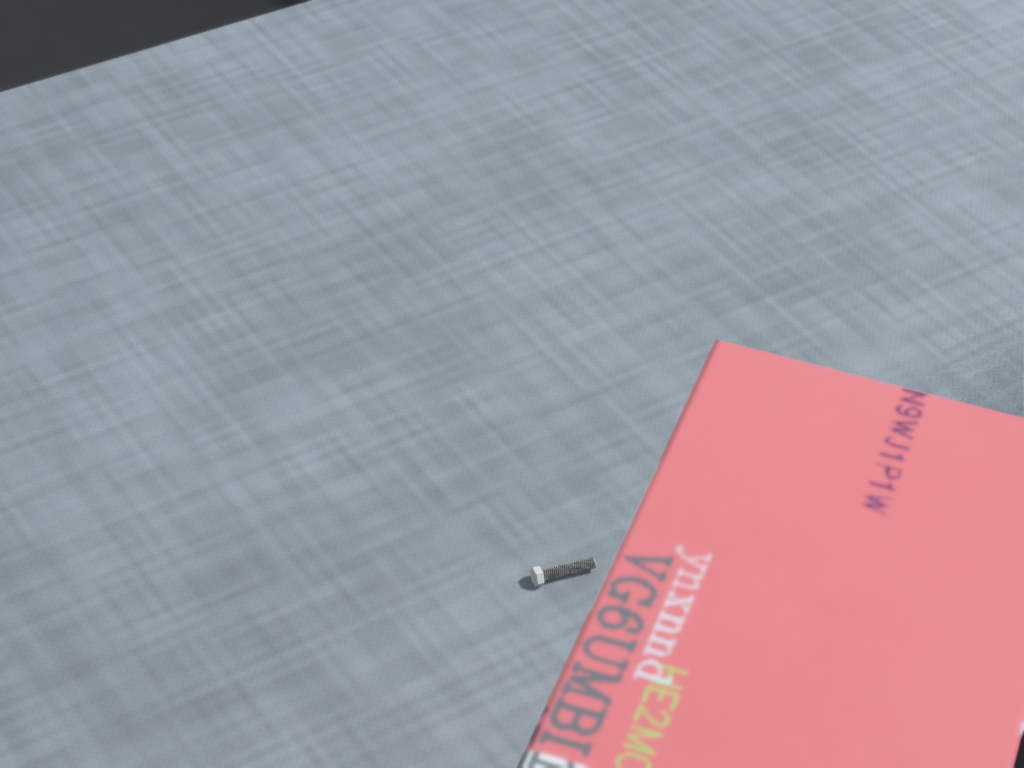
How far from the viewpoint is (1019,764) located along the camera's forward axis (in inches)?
21.10

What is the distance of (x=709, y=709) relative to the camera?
303 millimetres

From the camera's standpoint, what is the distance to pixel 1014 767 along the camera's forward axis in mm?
538

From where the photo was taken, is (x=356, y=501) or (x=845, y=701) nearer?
(x=845, y=701)

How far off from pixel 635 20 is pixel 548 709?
1.900 ft

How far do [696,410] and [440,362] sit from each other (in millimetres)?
365

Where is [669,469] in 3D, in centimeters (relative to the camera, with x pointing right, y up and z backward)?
(2.2, -1.2, -33.6)

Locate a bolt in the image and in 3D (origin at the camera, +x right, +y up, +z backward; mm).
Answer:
(560, 570), at (13, -49, -640)

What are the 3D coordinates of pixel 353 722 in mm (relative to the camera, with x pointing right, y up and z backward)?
(-39, -83, -601)

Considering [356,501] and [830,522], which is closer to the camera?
[830,522]

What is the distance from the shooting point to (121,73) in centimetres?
81.4

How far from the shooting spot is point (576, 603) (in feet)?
2.085

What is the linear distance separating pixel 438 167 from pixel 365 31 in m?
0.084

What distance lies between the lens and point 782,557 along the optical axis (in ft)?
1.063

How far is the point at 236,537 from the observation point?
64.8 cm

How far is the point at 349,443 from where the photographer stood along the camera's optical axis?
2.227 feet

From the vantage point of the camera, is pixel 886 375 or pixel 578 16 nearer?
pixel 886 375

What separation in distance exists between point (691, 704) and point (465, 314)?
427mm
